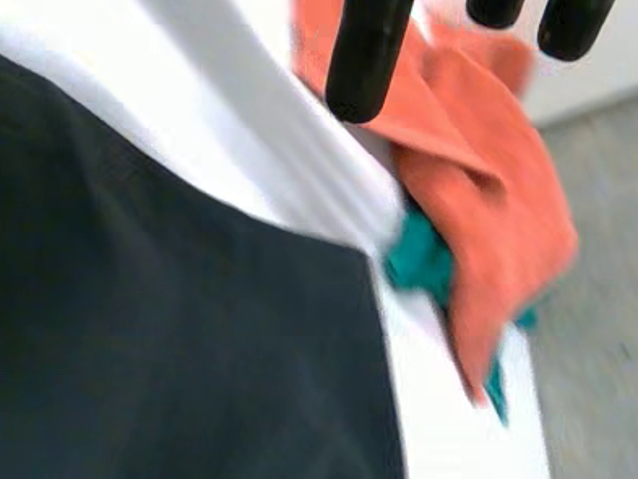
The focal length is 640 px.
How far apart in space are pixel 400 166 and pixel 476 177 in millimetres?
57

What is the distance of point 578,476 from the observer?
669 mm

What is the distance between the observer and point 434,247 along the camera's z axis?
45.1cm

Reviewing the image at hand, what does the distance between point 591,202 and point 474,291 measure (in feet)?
1.489

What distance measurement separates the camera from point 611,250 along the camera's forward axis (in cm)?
77.8

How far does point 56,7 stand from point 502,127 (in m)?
0.416

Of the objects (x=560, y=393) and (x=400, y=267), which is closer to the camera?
(x=400, y=267)

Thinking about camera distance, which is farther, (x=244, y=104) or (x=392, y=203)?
(x=392, y=203)

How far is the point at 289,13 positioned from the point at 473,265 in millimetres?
211

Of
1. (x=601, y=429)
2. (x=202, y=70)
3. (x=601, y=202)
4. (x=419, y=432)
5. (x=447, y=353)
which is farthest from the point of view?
(x=601, y=202)

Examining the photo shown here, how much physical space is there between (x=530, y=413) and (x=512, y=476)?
0.148 meters

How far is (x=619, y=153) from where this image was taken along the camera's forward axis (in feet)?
2.771

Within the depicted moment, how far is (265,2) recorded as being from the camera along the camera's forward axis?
14.57 inches

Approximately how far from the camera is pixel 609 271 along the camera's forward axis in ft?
2.512

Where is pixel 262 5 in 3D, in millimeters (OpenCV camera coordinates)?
(-33, -137, 367)

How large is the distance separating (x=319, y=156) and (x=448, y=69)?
23.5 cm

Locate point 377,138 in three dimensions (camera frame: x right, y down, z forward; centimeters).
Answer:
(4.4, -7.6, 47.7)

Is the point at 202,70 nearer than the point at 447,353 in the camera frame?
Yes

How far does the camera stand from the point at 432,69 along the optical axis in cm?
55.9

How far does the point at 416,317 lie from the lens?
443 millimetres

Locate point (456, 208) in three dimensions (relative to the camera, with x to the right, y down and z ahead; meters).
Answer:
(0.099, -0.023, 0.462)

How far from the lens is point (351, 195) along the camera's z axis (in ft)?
1.339

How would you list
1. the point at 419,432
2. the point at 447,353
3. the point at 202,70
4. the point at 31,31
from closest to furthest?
the point at 31,31
the point at 202,70
the point at 419,432
the point at 447,353
